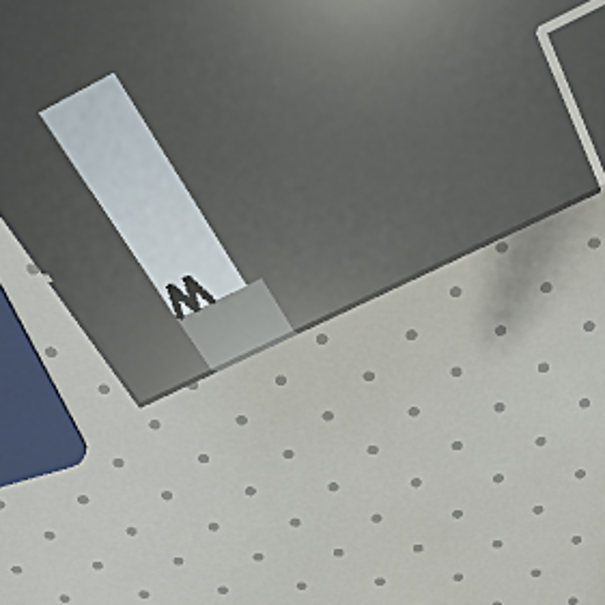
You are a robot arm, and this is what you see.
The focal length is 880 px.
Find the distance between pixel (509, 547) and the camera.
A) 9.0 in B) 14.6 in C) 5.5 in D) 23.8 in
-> C)
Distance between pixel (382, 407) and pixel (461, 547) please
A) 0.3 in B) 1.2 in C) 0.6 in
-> B)
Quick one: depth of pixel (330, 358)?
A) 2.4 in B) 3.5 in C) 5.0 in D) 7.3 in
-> C)
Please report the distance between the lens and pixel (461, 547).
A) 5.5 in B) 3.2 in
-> A)
